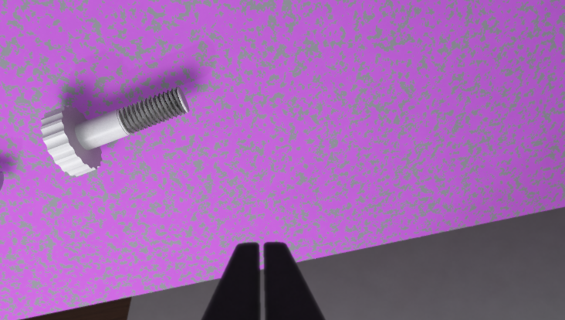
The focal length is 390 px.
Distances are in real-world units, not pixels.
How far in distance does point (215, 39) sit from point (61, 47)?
0.11 meters

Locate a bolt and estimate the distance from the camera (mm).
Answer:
(83, 137), 262 mm

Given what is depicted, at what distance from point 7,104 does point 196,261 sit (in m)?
0.20

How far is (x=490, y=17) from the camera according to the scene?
31.7 centimetres

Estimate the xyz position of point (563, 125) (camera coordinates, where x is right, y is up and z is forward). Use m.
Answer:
(0.265, 0.032, 0.377)

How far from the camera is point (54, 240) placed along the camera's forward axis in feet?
1.07

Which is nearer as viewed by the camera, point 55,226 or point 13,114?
point 13,114

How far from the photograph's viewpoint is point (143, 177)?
0.32m

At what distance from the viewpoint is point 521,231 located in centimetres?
89.0

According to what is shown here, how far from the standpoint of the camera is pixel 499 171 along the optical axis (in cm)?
38.6

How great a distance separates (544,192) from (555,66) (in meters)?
0.13

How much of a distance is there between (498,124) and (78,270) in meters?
0.40

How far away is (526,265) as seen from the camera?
79.8 centimetres

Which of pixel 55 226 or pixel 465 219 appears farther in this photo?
pixel 465 219

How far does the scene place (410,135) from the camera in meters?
0.35

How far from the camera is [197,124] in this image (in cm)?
30.8

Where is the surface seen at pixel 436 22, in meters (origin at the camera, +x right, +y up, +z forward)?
(0.120, 0.107, 0.310)
